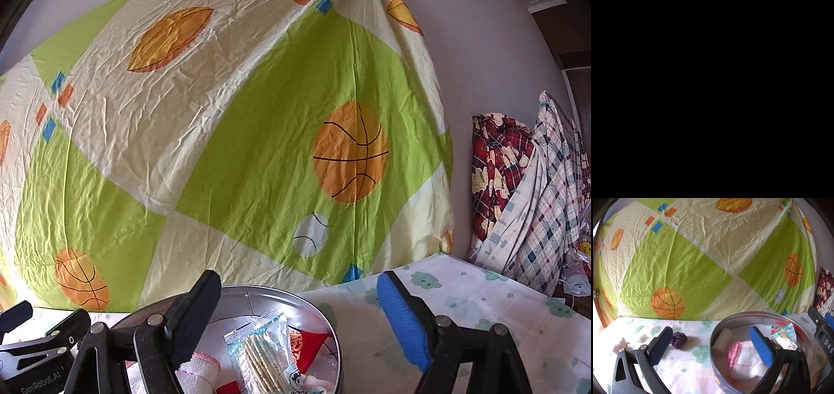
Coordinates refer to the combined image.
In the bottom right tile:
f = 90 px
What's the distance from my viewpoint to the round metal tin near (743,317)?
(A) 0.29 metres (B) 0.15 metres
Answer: A
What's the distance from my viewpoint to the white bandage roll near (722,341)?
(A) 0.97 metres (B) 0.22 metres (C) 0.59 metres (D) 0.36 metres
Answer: B
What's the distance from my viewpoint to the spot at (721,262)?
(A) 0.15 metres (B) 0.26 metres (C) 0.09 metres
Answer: B
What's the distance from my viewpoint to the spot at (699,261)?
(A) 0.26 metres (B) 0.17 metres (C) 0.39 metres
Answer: A
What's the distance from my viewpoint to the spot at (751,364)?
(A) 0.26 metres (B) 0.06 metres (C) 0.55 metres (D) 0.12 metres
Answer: D
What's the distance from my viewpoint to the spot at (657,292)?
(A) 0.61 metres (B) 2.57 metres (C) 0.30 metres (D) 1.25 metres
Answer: C
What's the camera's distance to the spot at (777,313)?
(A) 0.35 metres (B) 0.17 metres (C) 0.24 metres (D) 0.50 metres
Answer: A
